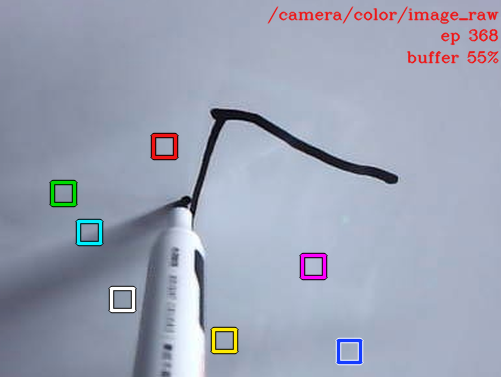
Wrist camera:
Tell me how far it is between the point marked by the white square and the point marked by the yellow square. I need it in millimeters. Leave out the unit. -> 38
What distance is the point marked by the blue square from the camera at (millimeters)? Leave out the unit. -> 195
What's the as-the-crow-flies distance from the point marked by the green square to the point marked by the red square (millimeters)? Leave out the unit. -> 40
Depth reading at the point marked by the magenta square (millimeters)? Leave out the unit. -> 184
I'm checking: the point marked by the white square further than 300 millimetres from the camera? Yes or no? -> no
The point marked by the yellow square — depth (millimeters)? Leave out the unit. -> 202
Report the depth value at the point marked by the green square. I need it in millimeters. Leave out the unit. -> 188
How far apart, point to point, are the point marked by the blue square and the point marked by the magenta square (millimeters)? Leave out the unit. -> 34
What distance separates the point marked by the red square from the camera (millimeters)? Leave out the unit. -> 175
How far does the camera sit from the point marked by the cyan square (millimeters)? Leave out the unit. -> 192
